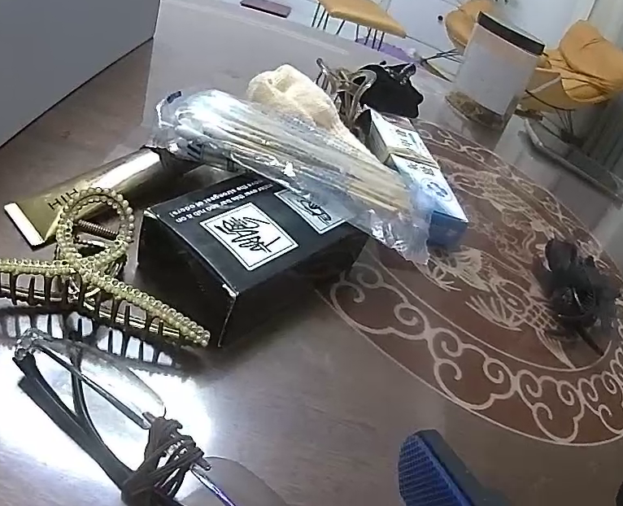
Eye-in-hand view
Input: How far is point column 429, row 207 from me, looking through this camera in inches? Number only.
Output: 10.5
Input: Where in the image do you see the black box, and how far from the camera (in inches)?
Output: column 247, row 248, 7.9 in
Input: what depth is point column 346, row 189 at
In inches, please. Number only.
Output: 9.5
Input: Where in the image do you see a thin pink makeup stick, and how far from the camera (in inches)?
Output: Not in this picture
